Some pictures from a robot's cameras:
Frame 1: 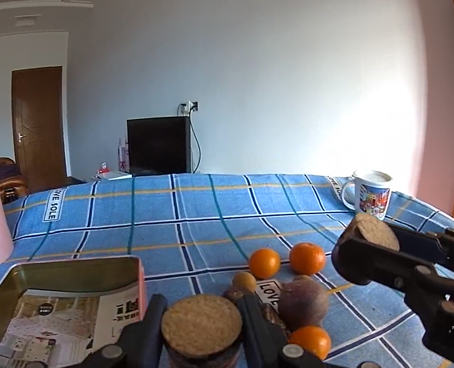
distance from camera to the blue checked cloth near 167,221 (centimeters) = 43.5
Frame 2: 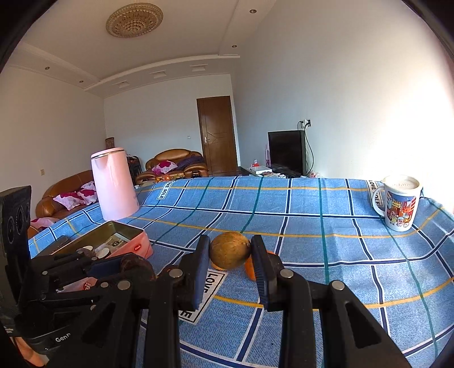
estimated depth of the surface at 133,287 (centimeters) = 6.5
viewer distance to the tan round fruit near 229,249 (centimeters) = 10.8
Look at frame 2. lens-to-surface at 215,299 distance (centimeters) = 18.7
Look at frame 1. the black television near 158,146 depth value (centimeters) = 191.6
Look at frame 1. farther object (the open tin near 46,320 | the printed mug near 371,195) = printed mug
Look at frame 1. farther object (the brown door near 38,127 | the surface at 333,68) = brown door near 38,127
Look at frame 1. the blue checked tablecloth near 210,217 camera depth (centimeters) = 46.3
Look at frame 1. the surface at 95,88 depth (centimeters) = 289.0
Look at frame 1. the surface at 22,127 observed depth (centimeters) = 318.0
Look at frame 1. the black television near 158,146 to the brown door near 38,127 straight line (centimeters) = 299.0
